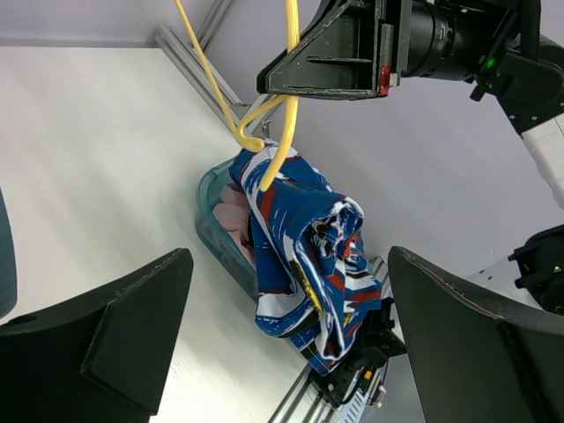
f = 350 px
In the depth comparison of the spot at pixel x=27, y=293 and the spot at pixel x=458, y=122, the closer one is the spot at pixel x=27, y=293.
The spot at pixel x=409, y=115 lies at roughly 71.3 centimetres from the camera.
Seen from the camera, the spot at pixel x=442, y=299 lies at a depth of 9.6 centimetres.
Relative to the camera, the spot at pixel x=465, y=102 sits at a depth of 65.7 centimetres.
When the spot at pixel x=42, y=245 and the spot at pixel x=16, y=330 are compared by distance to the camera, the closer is the spot at pixel x=16, y=330.
